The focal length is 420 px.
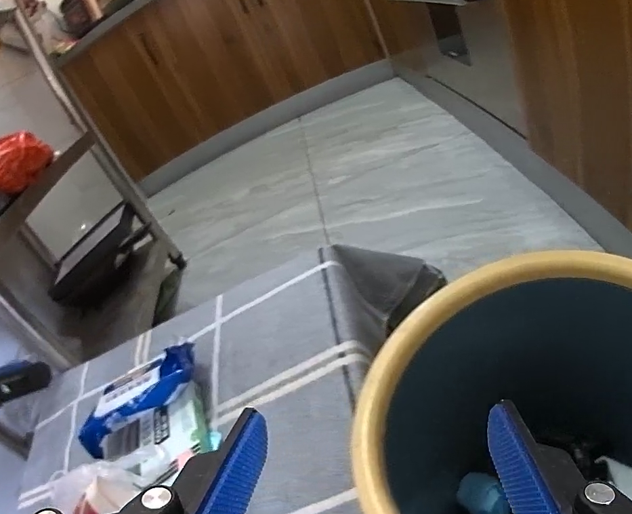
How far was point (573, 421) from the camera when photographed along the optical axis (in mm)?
333

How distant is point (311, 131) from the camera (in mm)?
1481

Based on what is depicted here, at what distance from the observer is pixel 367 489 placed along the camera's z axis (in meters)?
0.21

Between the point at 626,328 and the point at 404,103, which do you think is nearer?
the point at 626,328

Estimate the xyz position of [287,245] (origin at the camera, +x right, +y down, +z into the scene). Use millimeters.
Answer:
(-66, -28, 962)

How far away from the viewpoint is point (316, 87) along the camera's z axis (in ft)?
5.28

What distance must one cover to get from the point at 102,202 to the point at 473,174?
119.2 centimetres

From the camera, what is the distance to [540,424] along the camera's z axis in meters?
0.35

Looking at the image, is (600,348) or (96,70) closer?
(600,348)

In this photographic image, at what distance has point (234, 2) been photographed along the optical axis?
1368 millimetres

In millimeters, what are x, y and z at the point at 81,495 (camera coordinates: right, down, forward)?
(-190, 171, 246)

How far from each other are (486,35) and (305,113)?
1.10 metres

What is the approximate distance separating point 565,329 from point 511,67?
516 mm

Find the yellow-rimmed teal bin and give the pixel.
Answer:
(555,403)

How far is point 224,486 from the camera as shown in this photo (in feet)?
0.26

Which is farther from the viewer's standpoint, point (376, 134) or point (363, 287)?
point (376, 134)

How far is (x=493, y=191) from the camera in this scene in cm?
79.0

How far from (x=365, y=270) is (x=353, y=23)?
1368 millimetres
